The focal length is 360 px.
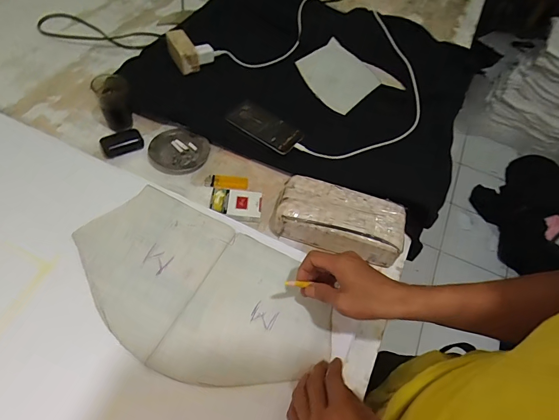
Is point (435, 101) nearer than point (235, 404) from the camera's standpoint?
No

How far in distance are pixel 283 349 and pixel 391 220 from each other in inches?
10.88

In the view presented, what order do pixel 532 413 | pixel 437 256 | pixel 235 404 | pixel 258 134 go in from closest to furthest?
pixel 532 413 → pixel 235 404 → pixel 258 134 → pixel 437 256

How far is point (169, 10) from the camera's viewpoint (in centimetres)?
105.7

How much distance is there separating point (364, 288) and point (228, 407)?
0.234 metres

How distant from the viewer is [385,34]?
87.6cm

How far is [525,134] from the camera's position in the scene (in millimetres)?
2020

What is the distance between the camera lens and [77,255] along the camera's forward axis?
54.9cm

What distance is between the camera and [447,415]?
333 mm

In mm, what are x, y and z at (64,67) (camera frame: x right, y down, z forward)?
(-512, -340, 863)

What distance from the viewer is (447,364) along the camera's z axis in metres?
0.419

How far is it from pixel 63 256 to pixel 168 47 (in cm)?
51.4

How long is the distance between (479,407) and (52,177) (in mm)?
682

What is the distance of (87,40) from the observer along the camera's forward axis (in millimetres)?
922

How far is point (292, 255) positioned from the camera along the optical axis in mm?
580

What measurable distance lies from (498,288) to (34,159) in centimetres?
73.7

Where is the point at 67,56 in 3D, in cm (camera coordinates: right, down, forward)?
(-51.3, -37.1, 87.9)

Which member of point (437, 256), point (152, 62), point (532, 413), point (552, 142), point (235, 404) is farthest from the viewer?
point (552, 142)

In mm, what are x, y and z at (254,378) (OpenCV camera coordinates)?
(-34, 223, 481)

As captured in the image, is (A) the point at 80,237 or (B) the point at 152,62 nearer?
(A) the point at 80,237

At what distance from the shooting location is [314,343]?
0.510 meters

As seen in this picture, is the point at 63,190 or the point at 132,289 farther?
the point at 63,190

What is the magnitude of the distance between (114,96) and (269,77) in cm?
34.8
